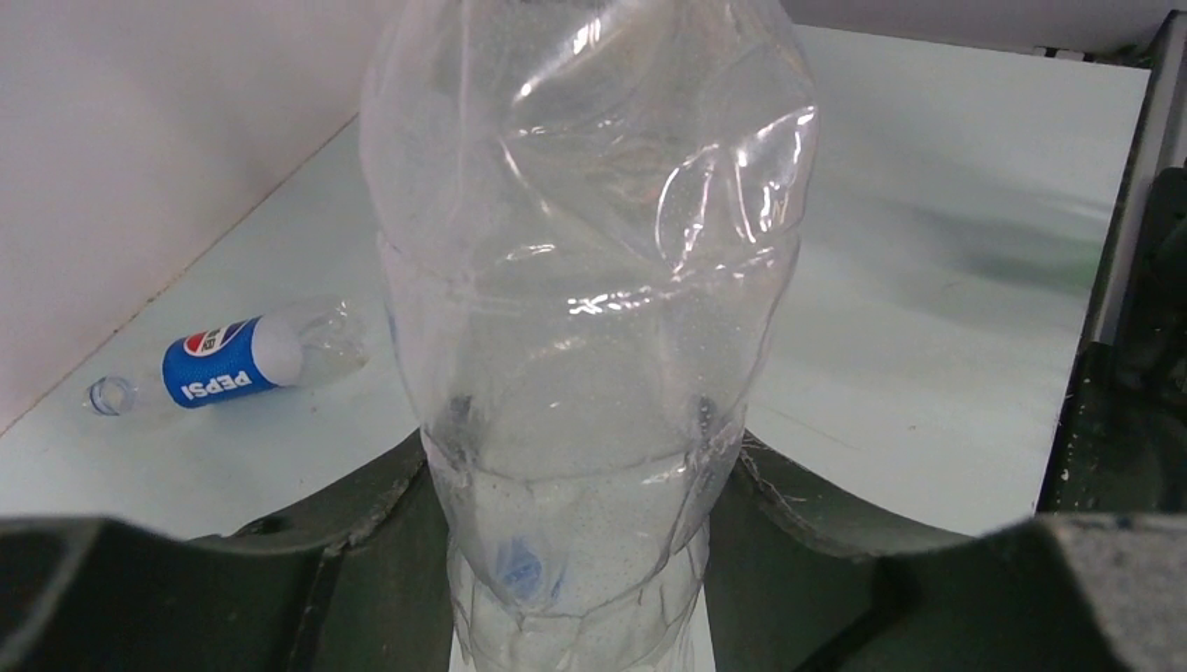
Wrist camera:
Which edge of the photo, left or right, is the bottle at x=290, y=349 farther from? right
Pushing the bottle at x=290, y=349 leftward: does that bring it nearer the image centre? no
